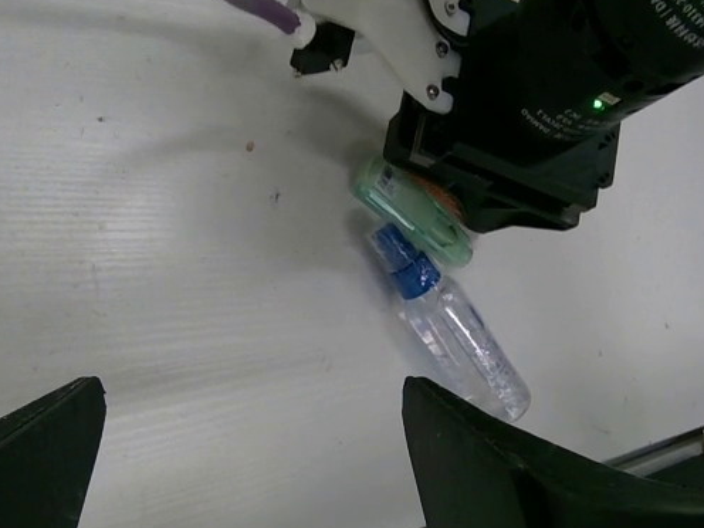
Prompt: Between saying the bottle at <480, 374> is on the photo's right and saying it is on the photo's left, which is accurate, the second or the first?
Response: The first

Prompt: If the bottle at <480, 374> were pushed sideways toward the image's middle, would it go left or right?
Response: Left

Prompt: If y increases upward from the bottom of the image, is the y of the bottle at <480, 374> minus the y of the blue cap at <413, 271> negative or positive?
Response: Negative

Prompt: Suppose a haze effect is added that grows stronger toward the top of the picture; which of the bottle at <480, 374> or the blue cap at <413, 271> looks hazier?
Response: The blue cap

